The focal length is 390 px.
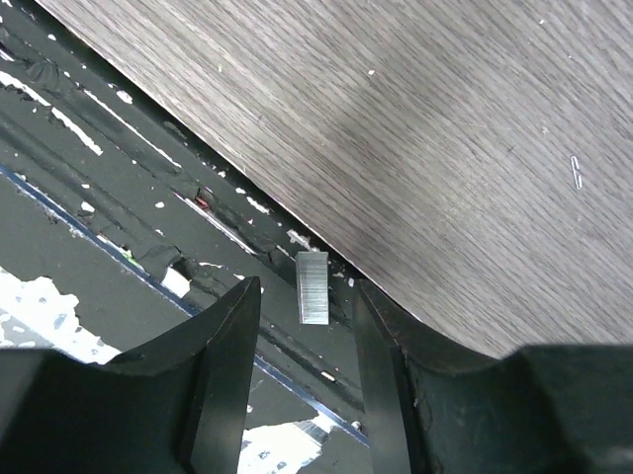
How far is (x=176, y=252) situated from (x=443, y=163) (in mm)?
113

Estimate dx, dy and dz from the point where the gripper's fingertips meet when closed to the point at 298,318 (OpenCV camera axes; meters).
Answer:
(-0.003, 0.016, 0.020)

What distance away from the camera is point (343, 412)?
183mm

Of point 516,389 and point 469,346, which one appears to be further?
point 469,346

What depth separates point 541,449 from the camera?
34mm

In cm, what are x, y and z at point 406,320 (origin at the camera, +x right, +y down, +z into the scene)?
(2.5, 2.0, 10.0)

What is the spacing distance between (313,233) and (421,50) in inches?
2.96

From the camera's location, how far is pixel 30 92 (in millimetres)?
148

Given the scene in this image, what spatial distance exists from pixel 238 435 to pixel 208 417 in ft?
0.121

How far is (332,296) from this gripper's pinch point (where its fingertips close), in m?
0.019

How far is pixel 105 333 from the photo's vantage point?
18.3cm

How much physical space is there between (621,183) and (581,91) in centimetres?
3.6

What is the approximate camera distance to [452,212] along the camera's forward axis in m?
0.144

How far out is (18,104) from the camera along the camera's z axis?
0.493ft

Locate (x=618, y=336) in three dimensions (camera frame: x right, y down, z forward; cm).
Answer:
(12.3, 3.8, 15.3)

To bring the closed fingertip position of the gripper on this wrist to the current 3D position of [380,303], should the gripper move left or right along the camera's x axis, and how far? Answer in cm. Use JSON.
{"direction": "right", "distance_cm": 2.2}

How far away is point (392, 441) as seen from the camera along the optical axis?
0.253 feet

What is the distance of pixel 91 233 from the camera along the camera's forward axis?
16.6 cm

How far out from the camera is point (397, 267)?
155 millimetres

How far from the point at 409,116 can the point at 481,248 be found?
5.7 centimetres

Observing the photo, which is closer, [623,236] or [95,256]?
[623,236]

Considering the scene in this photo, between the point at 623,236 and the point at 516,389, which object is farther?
the point at 623,236

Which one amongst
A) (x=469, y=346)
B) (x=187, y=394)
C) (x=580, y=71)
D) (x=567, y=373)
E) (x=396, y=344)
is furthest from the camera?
(x=469, y=346)

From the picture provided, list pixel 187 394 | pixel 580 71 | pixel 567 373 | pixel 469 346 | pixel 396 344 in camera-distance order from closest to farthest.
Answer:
pixel 567 373 → pixel 187 394 → pixel 396 344 → pixel 580 71 → pixel 469 346

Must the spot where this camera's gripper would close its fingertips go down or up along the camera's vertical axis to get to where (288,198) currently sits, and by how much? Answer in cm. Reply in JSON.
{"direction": "up", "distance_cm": 3.4}

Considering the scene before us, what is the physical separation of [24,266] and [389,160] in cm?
16.8

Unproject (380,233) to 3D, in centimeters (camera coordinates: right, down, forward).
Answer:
(2.7, -0.3, 15.1)
